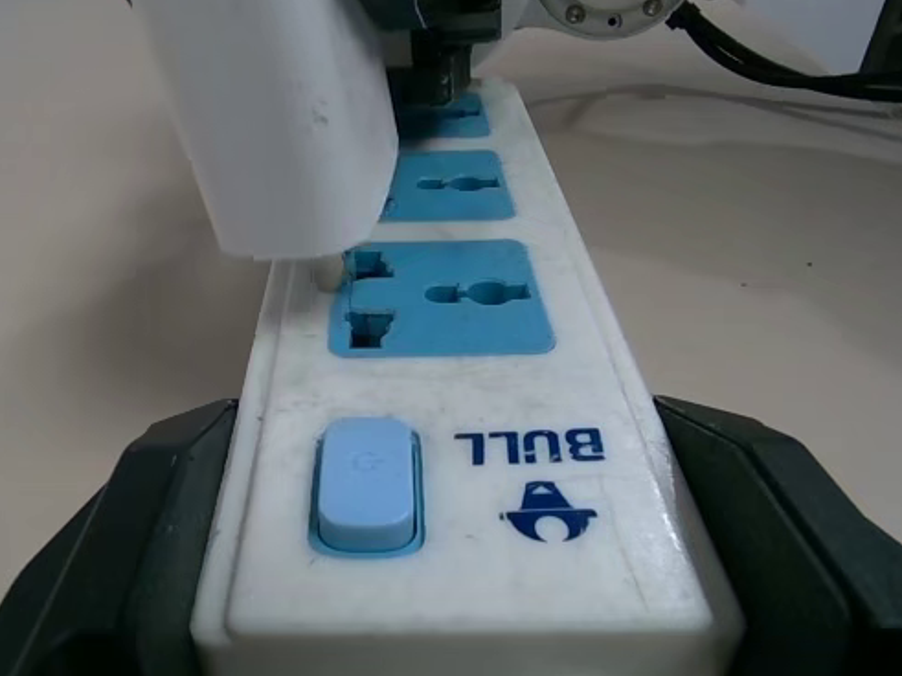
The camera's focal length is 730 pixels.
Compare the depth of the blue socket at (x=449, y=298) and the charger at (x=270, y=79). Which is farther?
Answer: the blue socket
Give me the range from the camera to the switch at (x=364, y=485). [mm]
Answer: roughly 81 millimetres
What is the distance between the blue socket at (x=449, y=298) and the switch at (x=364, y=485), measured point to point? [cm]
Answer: roughly 4.9 centimetres
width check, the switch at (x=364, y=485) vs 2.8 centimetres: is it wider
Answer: no
